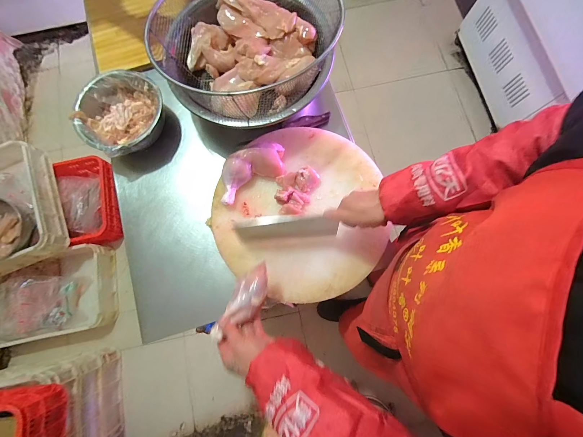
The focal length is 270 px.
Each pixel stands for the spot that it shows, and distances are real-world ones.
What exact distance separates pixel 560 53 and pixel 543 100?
0.182 meters

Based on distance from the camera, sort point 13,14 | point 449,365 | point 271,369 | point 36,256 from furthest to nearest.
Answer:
1. point 13,14
2. point 36,256
3. point 271,369
4. point 449,365

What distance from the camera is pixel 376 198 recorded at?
479mm

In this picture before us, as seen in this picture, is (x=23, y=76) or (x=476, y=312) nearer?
(x=476, y=312)

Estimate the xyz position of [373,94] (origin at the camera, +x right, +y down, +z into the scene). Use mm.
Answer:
(502, -763, 1635)

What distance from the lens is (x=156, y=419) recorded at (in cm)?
125.8

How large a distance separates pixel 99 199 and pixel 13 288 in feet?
1.798

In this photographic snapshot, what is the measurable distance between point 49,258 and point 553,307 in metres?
1.827

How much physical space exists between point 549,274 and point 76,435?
1559 mm

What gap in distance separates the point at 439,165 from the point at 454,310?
0.266 metres

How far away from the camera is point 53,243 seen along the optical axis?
1.233 meters

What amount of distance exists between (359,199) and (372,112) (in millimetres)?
1413

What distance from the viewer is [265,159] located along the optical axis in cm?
60.9

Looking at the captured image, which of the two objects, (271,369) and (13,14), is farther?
(13,14)

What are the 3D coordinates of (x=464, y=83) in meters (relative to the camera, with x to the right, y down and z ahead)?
(1.032, -0.809, 1.589)

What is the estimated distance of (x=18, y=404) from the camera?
81.0 centimetres

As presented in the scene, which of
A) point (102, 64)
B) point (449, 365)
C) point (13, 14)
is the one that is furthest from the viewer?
point (13, 14)

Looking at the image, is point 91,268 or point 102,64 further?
point 91,268

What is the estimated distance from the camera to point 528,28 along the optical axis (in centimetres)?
115.6

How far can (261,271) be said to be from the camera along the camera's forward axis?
502 mm

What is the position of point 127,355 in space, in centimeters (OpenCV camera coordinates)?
(-82.1, 68.6, 133.0)

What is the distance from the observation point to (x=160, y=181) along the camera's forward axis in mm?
644

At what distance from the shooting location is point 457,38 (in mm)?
1606
